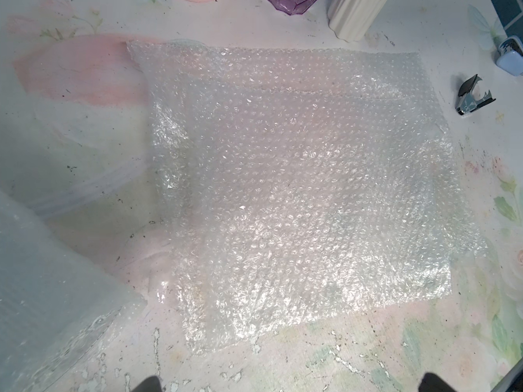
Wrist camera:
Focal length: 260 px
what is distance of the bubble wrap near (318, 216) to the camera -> Depth: 30.4 cm.
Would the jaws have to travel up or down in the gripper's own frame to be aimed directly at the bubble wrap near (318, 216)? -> You'd move down.
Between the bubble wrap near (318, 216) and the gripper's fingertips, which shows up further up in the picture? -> In the picture, the bubble wrap near (318, 216) appears further up.
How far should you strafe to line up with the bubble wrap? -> Just about 3.1 cm to the right.
